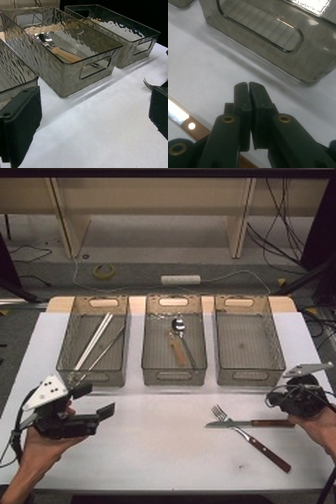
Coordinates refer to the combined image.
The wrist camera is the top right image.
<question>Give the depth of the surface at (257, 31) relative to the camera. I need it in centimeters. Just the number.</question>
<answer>18.1</answer>
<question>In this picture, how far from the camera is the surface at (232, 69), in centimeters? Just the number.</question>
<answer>16.4</answer>
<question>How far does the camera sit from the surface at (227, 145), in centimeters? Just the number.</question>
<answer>5.1</answer>
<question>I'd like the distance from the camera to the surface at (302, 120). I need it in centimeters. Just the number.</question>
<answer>14.8</answer>
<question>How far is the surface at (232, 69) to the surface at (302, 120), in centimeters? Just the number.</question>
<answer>8.6</answer>
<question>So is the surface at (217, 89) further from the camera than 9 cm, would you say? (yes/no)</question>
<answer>yes</answer>
